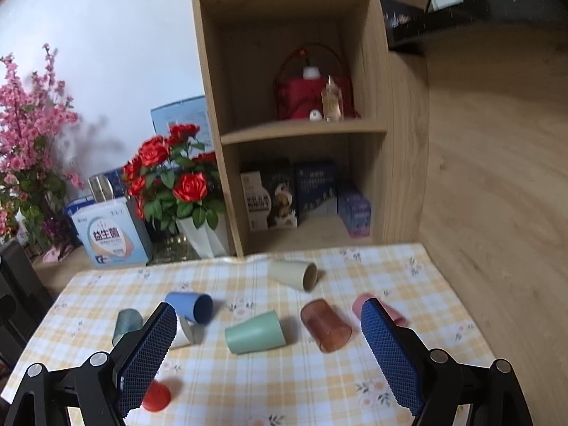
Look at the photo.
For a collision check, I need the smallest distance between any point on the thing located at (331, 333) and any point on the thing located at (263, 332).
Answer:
around 4.7 cm
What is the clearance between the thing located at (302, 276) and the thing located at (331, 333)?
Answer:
around 8.8 cm
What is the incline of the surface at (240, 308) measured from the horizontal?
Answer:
around 0°
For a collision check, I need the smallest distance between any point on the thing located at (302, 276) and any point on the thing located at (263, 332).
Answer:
around 12.6 cm
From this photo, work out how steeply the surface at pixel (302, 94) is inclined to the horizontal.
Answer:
around 85°
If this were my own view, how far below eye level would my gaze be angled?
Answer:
around 26°
